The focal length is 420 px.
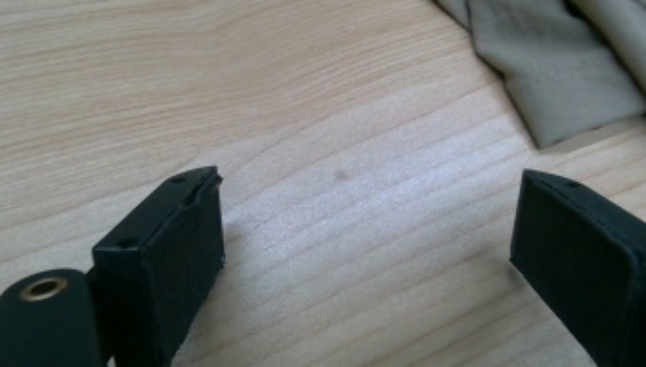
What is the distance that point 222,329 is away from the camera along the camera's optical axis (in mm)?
96

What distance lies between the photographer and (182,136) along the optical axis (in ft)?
0.392

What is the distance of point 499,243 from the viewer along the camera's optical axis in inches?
4.24

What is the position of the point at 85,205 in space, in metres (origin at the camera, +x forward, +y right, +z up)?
(0.108, -0.062, -0.006)

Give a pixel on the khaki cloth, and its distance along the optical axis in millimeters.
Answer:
(570, 46), 129 millimeters

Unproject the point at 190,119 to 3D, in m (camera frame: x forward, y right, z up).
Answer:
(0.123, -0.039, 0.019)

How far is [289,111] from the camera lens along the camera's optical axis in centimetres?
12.5

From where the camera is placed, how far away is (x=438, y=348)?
9.5 cm

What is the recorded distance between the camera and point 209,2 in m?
0.147

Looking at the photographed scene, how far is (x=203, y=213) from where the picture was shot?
0.080 m

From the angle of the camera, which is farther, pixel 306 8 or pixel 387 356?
pixel 306 8

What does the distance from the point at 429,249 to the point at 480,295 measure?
0.016m

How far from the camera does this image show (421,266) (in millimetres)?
104

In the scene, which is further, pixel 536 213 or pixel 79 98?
pixel 79 98

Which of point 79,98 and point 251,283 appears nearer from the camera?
point 251,283

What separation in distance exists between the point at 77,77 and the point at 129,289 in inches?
3.78

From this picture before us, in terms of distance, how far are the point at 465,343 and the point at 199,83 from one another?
0.342ft

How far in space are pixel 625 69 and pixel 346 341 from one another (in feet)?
0.384
